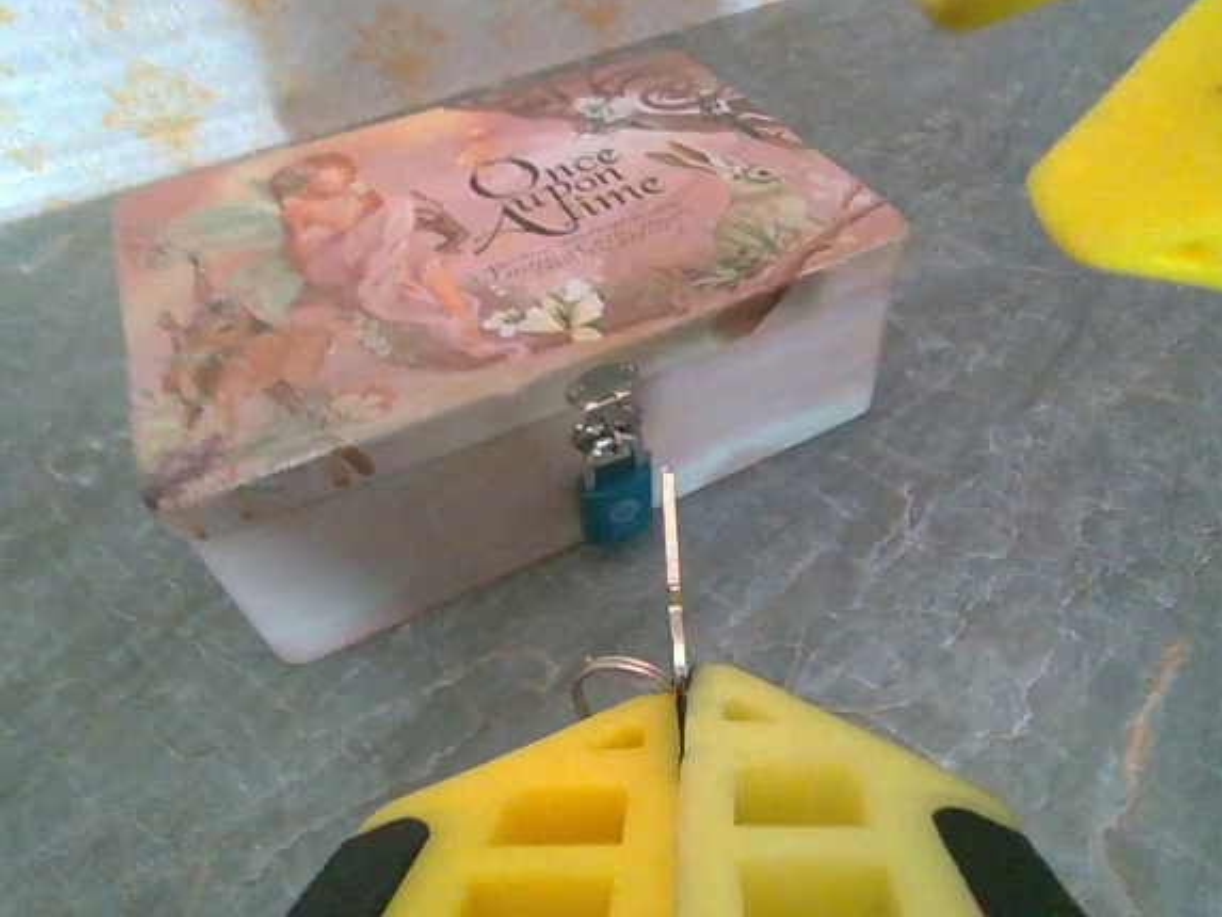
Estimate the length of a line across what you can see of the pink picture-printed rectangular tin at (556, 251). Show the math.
Physical size ≈ 23.9 cm
Edge pixels: (131, 373), (840, 170)
Size in the image = √((840 - 131)² + (373 - 170)²) = 737 px
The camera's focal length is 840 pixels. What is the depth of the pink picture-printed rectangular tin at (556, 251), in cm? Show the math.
Depth = focal length · physical size / size in the image = 840 · 23.9 / 737 = 27.2 cm
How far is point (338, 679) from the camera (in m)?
0.27
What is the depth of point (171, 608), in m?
0.29
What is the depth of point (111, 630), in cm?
28.1
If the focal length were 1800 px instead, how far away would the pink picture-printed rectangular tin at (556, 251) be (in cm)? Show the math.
Depth = focal length · physical size / size in the image = 1800 · 23.9 / 737 = 58.4 cm
